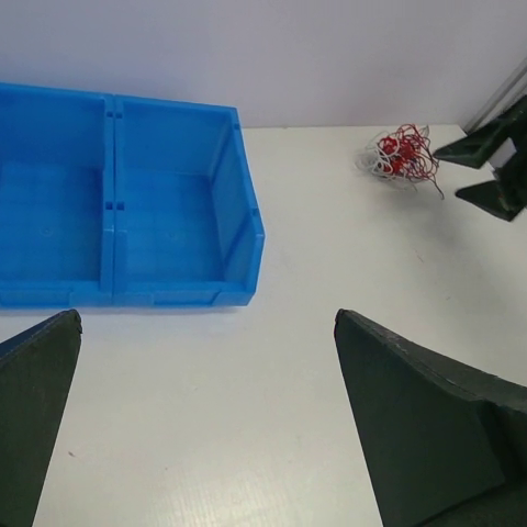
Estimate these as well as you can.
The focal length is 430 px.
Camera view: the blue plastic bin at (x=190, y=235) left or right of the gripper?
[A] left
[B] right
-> A
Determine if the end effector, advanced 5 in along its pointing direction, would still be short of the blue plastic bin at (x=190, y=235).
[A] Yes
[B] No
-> A
